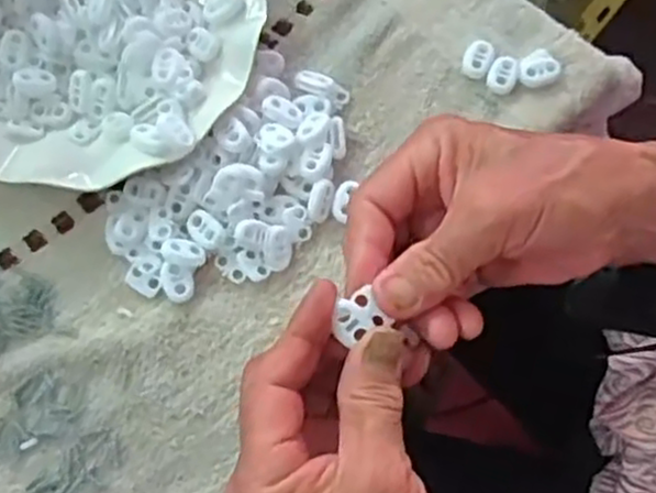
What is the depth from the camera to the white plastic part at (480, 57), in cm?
41.8
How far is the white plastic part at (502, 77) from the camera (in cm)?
41.3
